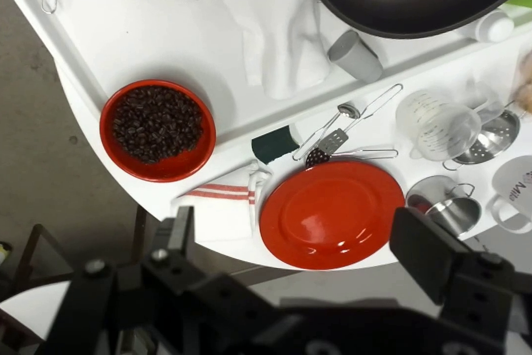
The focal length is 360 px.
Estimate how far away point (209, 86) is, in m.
0.537
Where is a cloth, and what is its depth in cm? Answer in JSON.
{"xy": [286, 54], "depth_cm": 47.5}
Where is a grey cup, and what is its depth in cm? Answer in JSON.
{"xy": [355, 56], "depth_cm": 46.7}
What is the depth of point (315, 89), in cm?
53.7
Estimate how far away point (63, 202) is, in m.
1.589
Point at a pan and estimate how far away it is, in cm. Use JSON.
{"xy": [409, 14], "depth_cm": 45.7}
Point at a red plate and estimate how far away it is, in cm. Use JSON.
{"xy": [331, 215], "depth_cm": 65.5}
